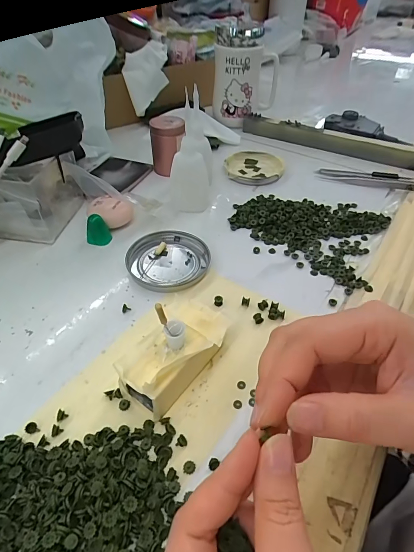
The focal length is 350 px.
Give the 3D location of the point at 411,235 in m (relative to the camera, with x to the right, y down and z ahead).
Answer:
(0.219, -0.044, 0.369)

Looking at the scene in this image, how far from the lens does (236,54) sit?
510mm

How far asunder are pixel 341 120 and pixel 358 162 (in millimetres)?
90

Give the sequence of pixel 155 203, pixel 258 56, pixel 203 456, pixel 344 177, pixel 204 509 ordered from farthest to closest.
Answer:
1. pixel 258 56
2. pixel 344 177
3. pixel 155 203
4. pixel 203 456
5. pixel 204 509

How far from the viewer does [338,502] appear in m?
0.196

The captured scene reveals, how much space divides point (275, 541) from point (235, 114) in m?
0.568

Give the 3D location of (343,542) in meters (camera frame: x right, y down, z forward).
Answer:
(0.073, 0.142, 0.184)

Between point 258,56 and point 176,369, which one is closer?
point 176,369

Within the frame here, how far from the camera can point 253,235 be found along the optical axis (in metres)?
0.373

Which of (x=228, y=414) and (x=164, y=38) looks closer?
(x=228, y=414)

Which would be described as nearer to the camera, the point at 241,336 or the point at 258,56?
the point at 241,336

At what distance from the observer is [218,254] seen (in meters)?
0.351

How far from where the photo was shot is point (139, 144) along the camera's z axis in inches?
22.63

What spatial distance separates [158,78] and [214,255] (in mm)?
361

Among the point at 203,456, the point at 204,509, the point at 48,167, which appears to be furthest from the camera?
the point at 48,167

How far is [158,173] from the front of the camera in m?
0.471

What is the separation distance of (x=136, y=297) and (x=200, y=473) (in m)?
0.154

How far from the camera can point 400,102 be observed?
848 millimetres

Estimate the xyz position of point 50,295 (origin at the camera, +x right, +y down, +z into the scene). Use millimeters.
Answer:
(-141, 18, 310)

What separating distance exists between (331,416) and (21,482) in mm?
178

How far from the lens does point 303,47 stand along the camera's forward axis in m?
0.973

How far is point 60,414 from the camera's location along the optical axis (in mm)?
228

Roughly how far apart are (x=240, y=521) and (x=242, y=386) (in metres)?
0.100
